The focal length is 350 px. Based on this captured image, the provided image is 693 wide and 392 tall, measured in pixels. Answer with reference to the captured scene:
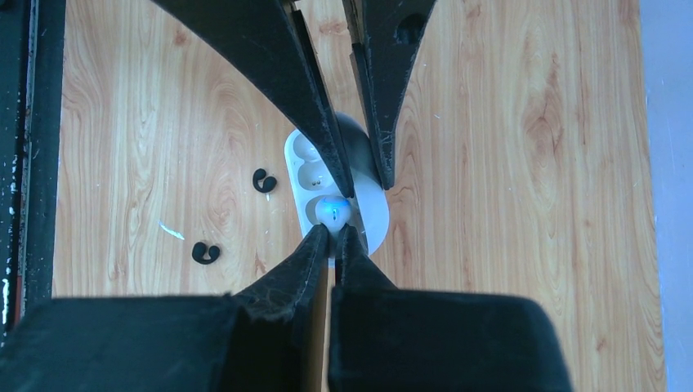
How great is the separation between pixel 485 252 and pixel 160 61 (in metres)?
0.43

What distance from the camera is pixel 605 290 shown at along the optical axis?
1.427 ft

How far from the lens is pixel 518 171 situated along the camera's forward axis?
0.43 m

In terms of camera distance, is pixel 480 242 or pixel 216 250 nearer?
pixel 216 250

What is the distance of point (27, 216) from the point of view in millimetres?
351

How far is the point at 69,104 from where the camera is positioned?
36.1 cm

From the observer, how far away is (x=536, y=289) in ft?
1.39

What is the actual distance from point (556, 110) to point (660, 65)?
14.8cm

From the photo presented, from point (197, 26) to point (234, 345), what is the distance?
0.06 meters

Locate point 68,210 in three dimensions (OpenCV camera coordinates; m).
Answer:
(-0.280, 0.017, 0.354)

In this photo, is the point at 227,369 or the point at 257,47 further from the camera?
the point at 257,47

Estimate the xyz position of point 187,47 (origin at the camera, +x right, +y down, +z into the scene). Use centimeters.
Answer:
(-17.1, -16.1, 38.3)

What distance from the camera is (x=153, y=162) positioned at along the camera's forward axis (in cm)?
37.0

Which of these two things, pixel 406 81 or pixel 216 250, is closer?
pixel 406 81

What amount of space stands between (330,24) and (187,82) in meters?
0.17

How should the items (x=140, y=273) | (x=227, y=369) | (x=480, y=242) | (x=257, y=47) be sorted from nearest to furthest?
(x=227, y=369) < (x=257, y=47) < (x=140, y=273) < (x=480, y=242)

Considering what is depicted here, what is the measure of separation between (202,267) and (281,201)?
10.8cm

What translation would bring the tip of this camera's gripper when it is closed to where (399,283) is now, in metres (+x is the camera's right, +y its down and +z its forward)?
(0.070, 0.084, 0.250)

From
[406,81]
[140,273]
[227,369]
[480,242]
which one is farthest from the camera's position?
[480,242]

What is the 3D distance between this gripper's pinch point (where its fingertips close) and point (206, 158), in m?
0.28

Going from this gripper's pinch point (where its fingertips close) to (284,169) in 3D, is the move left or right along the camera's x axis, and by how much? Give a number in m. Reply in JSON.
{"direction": "left", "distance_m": 0.058}

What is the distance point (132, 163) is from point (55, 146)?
0.08 m

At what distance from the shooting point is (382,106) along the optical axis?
106mm

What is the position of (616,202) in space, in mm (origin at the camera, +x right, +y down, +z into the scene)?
(352, 11, 446)

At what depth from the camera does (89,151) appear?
0.36 metres

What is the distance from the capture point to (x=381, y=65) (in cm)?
9.2

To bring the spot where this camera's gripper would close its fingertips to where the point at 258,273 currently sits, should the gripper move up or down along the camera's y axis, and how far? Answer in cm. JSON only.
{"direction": "down", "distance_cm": 6.8}
